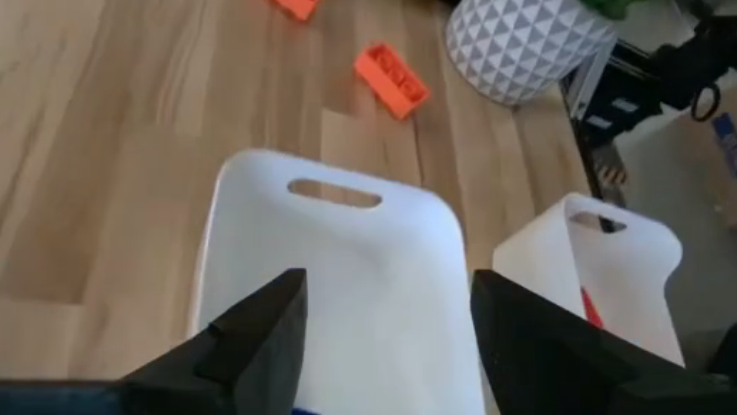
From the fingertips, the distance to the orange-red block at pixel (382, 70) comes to 12.3 inches.
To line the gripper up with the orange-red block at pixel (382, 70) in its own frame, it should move 0.5 inches to the right and 1.4 inches up.
